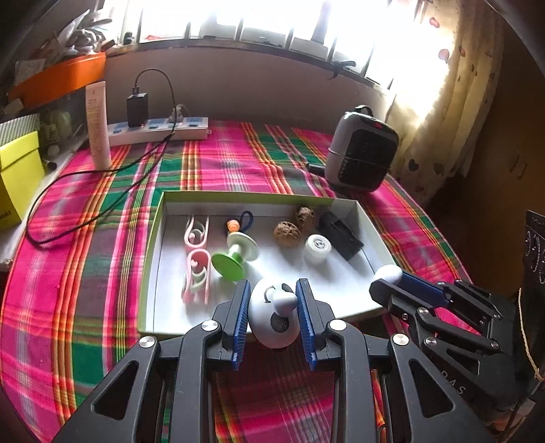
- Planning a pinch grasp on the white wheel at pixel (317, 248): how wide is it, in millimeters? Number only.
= 28
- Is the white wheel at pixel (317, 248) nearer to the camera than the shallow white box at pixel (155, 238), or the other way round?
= shallow white box
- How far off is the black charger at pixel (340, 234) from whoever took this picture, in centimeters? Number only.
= 23.3
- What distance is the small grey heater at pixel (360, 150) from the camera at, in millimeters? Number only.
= 290
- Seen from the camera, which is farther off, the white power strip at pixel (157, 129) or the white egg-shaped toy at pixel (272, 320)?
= white power strip
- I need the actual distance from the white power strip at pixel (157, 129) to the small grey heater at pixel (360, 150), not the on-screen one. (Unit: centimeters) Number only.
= 36.5
